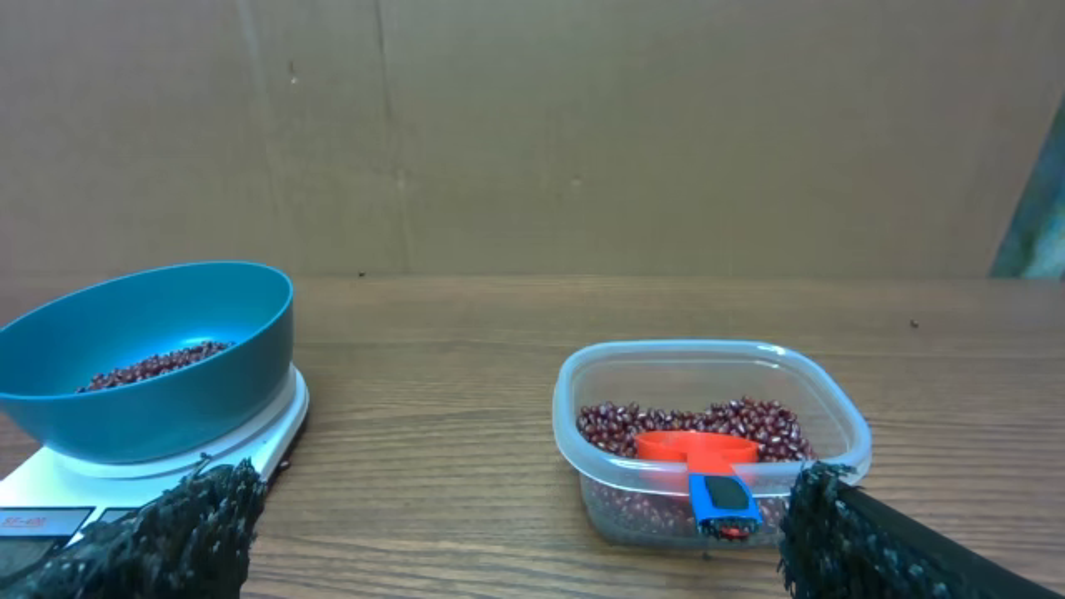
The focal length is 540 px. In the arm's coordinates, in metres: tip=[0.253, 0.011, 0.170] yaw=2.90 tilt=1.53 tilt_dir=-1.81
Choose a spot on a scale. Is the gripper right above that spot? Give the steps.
Scale: at (64, 491)
Spot straight below the gripper: below the image
Error right in the image ≈ -0.276 m
Error up in the image ≈ 0.159 m
Image right, in the arm's axes = (cos(yaw), sin(yaw)) = (cos(2.90), sin(2.90)) = (-0.971, 0.239)
Image up, in the arm's axes = (-sin(yaw), cos(yaw)) = (-0.239, -0.971)
Move = error right · image right + error up · image up = -0.276 · (-0.971, 0.239) + 0.159 · (-0.239, -0.971) = (0.230, -0.220) m
Target = tip + move = (0.253, 0.011) + (0.230, -0.220) = (0.483, -0.209) m
Length of the move = √(0.230² + (-0.220)²) = 0.318 m
Lined up (within 0.02 m)? 0.318 ≥ 0.02, so no
